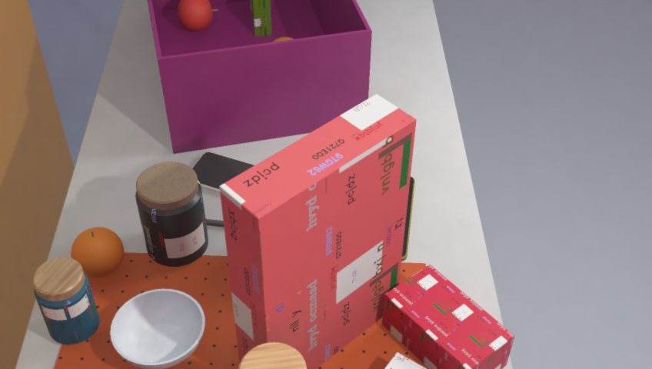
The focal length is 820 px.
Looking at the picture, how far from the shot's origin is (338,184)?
770 mm

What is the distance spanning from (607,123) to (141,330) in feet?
6.07

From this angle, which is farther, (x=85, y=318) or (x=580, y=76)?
(x=580, y=76)

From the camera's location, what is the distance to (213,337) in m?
0.98

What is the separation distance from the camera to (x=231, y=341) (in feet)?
3.20

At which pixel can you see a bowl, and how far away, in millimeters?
(158, 328), 983 millimeters

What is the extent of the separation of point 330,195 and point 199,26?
744 millimetres

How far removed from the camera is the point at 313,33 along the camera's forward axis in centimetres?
145.0

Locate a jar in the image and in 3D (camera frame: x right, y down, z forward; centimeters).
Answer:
(171, 214), at (-18.6, 3.6, 98.7)

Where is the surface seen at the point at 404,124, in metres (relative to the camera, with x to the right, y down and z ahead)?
(0.077, -0.059, 0.802)

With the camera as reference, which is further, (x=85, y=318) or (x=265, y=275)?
(x=85, y=318)

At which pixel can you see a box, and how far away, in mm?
[444, 324], 922 mm

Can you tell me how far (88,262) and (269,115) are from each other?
0.36m

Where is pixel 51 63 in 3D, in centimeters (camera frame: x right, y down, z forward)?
(-88.7, -39.2, 265.1)

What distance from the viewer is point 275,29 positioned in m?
1.46

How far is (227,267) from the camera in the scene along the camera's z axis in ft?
3.48

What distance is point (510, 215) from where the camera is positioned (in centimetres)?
217.1

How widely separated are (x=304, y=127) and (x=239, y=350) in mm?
437

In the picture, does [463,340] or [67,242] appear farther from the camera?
[67,242]

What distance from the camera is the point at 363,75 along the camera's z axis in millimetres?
1207
